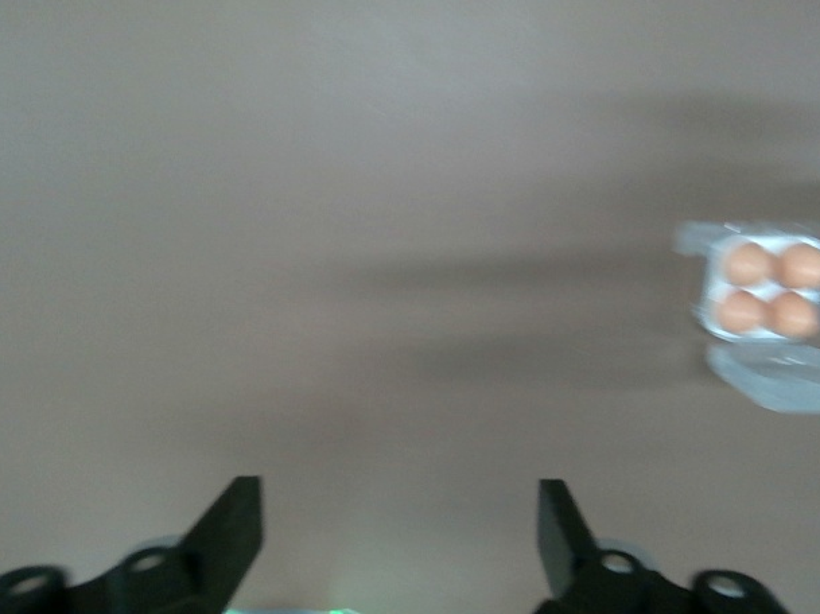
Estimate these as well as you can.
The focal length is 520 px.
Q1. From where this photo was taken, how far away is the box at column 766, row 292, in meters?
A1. Approximately 0.471 metres.

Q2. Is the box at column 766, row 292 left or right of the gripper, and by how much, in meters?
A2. Right 0.313 metres.

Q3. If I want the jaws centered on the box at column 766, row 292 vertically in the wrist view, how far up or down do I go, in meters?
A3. Up 0.039 metres.

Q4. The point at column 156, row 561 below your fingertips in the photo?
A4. Yes.

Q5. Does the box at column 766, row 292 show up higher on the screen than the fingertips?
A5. Yes.

